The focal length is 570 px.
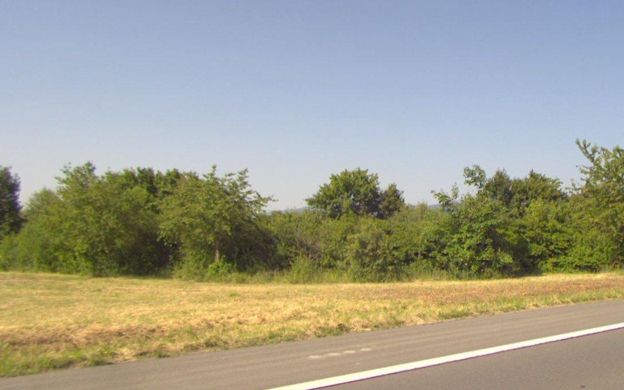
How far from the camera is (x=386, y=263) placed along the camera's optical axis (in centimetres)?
3260

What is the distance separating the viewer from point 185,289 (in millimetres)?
26633

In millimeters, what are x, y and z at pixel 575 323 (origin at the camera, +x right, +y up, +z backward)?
(4697, -2196, -9532)

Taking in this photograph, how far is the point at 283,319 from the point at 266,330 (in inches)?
65.4

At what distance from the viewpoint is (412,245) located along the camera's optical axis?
3548 centimetres

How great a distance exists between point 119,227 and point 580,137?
2821 centimetres

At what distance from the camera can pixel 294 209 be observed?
136ft

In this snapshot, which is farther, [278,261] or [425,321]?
[278,261]

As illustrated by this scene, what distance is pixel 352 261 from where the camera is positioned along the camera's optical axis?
32.8 m

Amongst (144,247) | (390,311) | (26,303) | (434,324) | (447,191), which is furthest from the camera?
(144,247)

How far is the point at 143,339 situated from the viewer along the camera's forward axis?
933 cm

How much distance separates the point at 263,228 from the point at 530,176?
33.1 meters

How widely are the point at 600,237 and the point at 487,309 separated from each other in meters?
30.9

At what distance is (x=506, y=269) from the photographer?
33.1 metres

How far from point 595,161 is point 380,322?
28873 millimetres

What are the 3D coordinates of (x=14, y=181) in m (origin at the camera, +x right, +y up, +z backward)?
(-34.24, 1.28, -70.99)

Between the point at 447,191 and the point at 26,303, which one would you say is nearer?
the point at 26,303

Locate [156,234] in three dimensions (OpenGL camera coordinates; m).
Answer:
(-10.07, -2.58, -38.85)

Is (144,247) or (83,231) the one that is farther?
(144,247)

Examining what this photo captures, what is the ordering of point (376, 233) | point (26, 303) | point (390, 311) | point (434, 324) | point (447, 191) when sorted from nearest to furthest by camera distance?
point (434, 324)
point (390, 311)
point (26, 303)
point (376, 233)
point (447, 191)

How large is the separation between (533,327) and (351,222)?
2704 centimetres

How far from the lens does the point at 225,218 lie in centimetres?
3342

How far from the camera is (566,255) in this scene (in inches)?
1481
